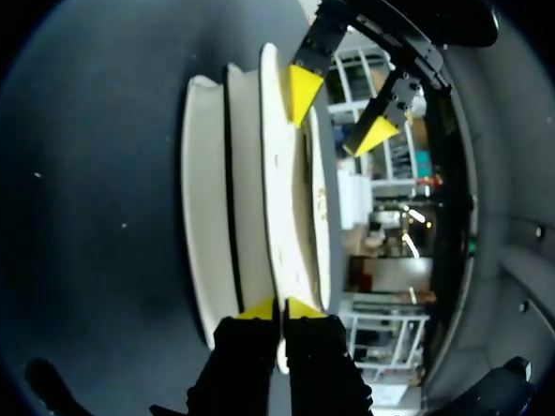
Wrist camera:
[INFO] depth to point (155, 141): 0.09 metres
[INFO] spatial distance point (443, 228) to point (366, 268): 1.92 metres
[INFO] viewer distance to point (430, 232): 3.05 metres
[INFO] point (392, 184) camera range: 2.33 metres
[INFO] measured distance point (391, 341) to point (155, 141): 4.04 metres
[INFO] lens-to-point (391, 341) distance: 2.55 metres
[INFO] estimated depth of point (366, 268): 3.89 metres
